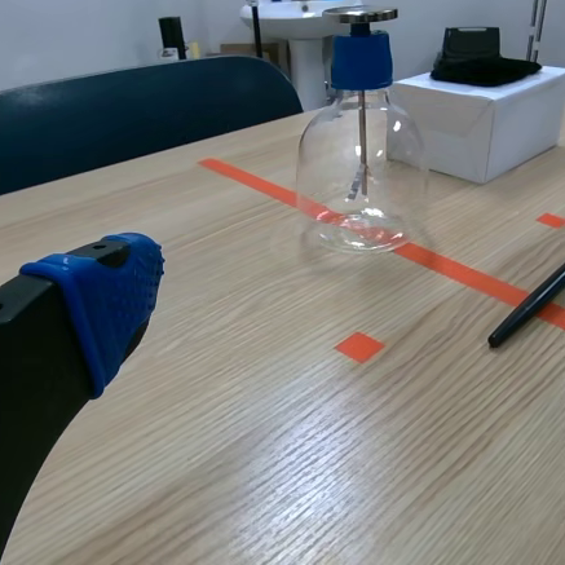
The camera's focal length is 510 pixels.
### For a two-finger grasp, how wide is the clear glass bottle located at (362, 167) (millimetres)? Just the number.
87

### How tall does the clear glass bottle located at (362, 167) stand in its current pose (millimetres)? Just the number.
101

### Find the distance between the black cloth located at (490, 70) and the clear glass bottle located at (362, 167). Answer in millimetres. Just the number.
254

